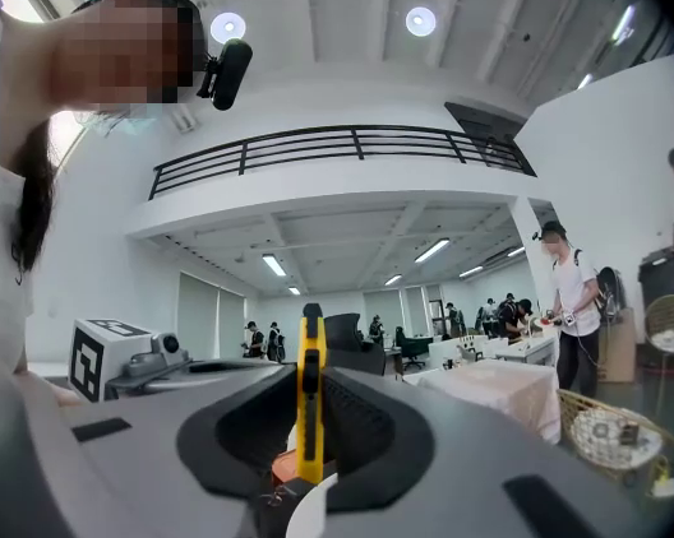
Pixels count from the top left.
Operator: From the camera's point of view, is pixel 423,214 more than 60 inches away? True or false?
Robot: True
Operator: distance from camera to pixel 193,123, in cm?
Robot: About 244.7 centimeters
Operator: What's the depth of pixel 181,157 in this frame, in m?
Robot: About 2.193 meters
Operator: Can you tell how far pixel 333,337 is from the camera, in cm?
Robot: About 90.1 centimeters
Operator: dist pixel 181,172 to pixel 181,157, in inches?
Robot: About 12.6 inches
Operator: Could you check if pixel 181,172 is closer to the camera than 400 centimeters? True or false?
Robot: True
